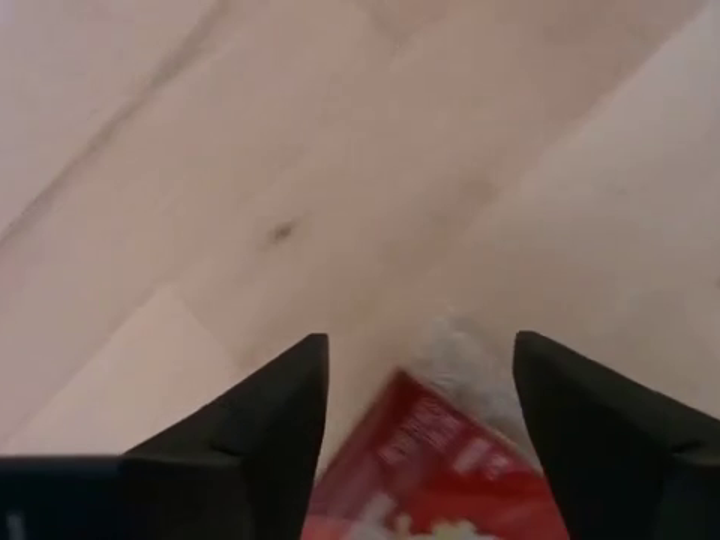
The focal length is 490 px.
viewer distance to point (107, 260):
144 mm
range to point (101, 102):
143 mm
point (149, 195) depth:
142 mm
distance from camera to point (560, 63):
123 mm
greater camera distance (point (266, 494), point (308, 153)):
Point (308, 153)
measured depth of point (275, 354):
137 mm
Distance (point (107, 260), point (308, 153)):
67 mm
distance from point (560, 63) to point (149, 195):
118 mm
